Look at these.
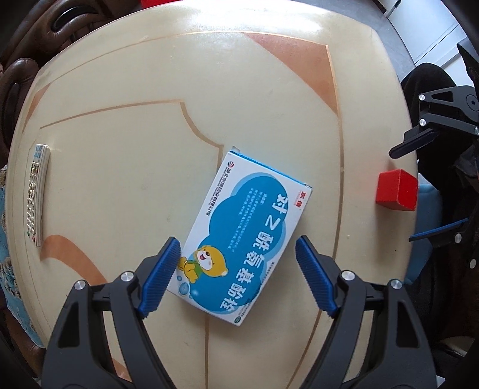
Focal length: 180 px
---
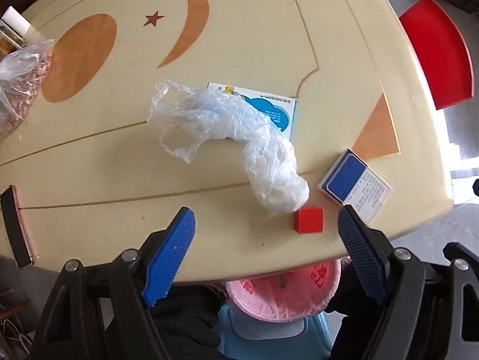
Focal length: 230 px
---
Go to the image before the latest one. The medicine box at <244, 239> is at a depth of 0.112 m.
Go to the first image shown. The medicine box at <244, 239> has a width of 0.060 m.
